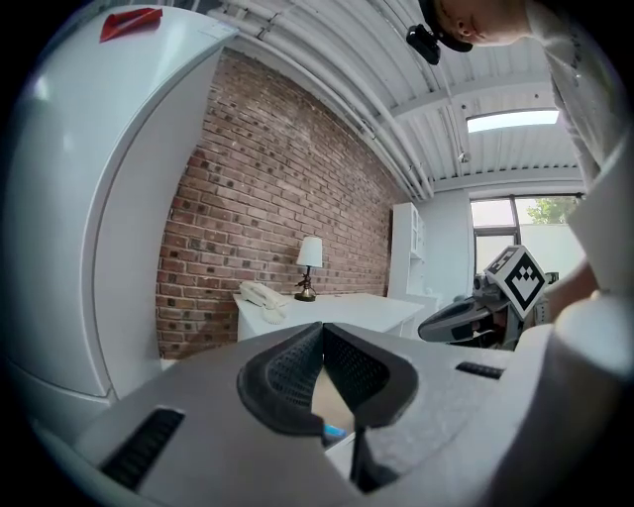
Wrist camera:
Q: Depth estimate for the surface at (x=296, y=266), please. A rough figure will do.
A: 3 ft.
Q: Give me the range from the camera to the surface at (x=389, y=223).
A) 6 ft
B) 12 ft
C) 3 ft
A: A)
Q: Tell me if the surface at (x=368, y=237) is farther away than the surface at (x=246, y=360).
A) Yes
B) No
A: A)
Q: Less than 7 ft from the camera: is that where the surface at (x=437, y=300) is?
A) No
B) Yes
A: B)
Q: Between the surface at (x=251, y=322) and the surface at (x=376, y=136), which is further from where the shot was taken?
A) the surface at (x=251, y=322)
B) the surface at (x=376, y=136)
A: B)
